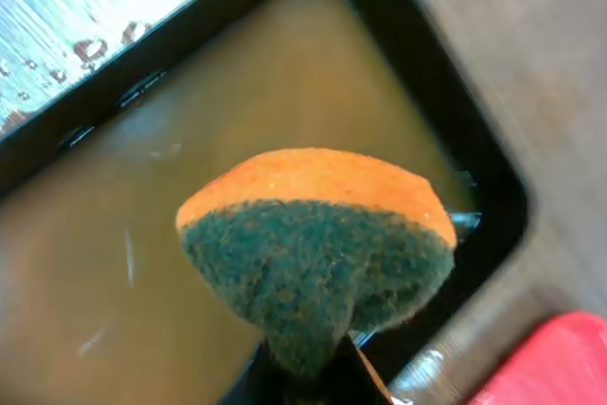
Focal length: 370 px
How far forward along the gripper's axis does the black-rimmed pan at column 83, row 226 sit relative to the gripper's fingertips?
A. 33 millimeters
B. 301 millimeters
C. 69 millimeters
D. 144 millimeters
C
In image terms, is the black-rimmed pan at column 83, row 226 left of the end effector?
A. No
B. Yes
B
